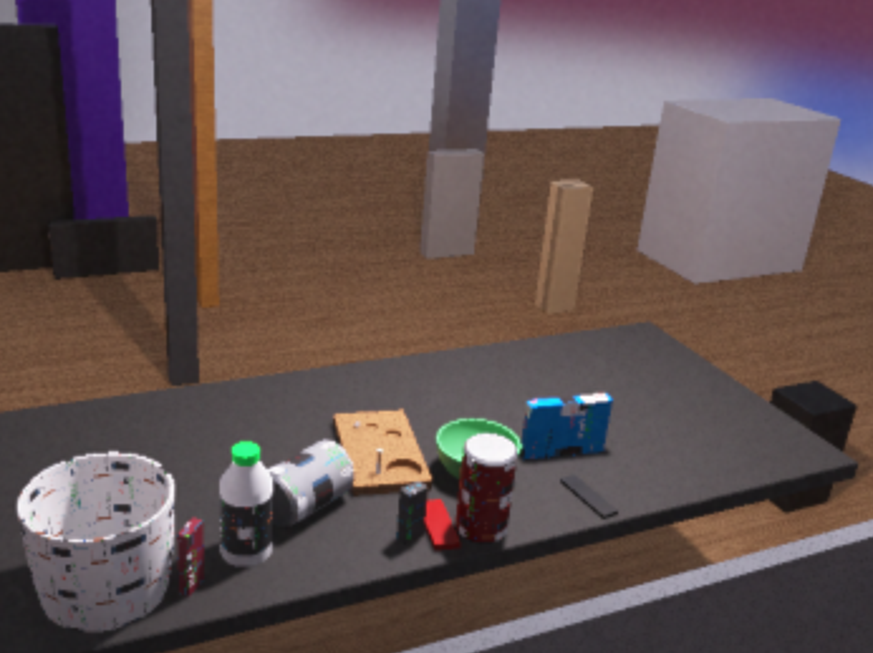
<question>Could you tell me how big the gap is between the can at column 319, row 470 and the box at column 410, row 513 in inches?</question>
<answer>3.4 inches.</answer>
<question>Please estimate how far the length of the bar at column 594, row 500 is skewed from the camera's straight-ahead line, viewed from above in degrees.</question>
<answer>33 degrees.</answer>
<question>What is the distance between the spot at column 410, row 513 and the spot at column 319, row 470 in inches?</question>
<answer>5.0 inches.</answer>
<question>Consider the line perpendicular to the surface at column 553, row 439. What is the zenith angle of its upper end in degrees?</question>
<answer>90 degrees.</answer>
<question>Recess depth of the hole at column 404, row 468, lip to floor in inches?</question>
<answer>0.5 inches.</answer>
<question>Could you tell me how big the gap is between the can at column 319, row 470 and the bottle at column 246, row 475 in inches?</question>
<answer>0.9 inches.</answer>
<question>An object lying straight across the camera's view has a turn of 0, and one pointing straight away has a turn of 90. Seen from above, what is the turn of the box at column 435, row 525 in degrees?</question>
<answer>74 degrees.</answer>
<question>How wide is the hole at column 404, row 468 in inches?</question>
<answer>1.9 inches.</answer>
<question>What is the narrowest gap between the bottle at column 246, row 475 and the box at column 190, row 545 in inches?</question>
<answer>1.4 inches.</answer>
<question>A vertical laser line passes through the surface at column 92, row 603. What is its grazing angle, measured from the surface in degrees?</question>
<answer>7 degrees.</answer>
